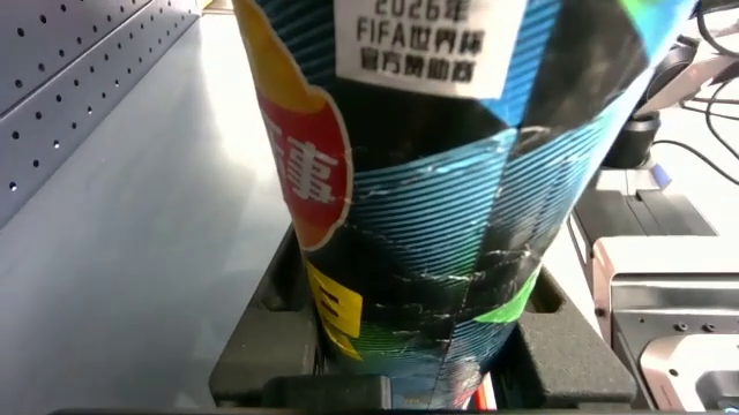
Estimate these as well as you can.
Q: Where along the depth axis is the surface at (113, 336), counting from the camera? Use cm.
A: Somewhere near 20.7 centimeters.
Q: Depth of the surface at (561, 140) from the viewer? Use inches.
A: It's roughly 1.7 inches from the lens.
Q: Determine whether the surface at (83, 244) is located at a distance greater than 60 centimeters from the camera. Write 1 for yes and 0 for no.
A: 0
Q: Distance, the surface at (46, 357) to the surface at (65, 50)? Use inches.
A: Looks like 10.0 inches.
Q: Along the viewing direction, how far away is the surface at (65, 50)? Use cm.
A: I'd say 31.1 centimeters.
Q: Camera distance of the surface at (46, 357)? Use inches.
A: It's roughly 7.8 inches from the lens.
